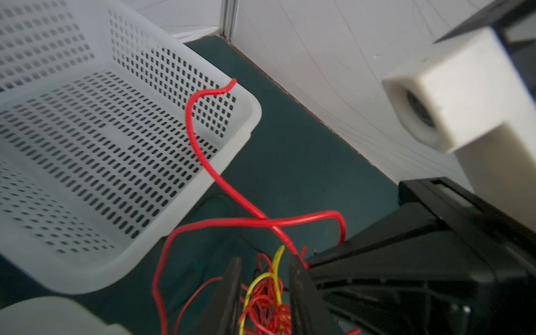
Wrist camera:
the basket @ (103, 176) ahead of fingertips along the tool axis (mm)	163
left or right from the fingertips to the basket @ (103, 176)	left
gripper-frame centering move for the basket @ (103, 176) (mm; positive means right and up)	-219, -46
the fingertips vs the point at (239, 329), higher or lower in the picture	higher
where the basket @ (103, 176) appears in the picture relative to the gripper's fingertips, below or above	above
